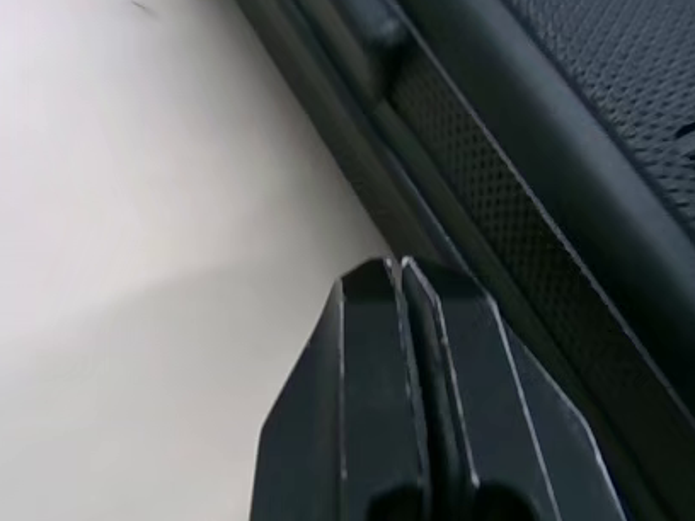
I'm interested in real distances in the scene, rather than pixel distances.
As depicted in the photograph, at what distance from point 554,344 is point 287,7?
83 millimetres

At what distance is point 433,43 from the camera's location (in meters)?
0.098

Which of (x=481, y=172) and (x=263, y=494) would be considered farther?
(x=481, y=172)

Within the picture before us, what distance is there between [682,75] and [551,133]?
0.76 inches

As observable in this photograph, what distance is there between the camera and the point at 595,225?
0.262 ft

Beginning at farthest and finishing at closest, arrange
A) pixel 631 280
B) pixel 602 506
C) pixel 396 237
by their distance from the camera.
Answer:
pixel 396 237
pixel 631 280
pixel 602 506

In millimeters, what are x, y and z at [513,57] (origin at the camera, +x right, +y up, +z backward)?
(22, 27, -90)

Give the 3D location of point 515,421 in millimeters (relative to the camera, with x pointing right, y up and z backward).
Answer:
(15, -15, -61)

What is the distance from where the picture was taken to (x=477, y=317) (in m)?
0.071

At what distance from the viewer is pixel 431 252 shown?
0.113 m

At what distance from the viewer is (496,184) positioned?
0.302 ft

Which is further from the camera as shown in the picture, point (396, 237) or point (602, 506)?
point (396, 237)

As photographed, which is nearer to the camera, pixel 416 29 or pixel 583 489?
pixel 583 489

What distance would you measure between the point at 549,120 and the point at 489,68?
0.013 meters

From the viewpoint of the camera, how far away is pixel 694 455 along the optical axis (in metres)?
0.073

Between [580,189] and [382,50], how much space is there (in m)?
0.038

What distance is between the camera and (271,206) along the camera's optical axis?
136mm

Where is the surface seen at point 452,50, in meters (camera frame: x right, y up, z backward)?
(0.015, 0.029, -0.095)

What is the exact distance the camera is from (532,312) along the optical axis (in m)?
0.091

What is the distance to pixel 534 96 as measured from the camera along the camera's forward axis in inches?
3.44

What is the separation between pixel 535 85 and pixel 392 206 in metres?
0.040

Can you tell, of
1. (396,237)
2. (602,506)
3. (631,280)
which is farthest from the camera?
(396,237)
